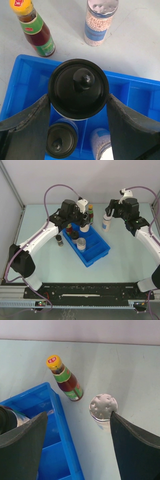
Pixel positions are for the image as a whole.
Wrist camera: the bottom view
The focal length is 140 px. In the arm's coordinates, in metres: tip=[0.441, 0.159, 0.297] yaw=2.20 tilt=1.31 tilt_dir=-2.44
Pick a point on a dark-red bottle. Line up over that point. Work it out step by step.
Dark-red bottle: at (67, 381)
Going straight down, the gripper lands at: (104, 444)
Offset right in the image ≈ -0.070 m
Offset up in the image ≈ 0.139 m
Image right, in the arm's axes = (cos(yaw), sin(yaw)) = (cos(2.20), sin(2.20)) = (-0.589, 0.808)
Image up, in the arm's axes = (-sin(yaw), cos(yaw)) = (-0.808, -0.589)
Move = offset right · image right + offset up · image up = -0.070 · (-0.589, 0.808) + 0.139 · (-0.808, -0.589) = (-0.071, -0.138) m
Target = tip + move = (0.441, 0.159) + (-0.071, -0.138) = (0.370, 0.021) m
Distance to move = √((-0.071)² + (-0.138)²) = 0.155 m
Already lined up (within 0.02 m)? 0.155 ≥ 0.02, so no
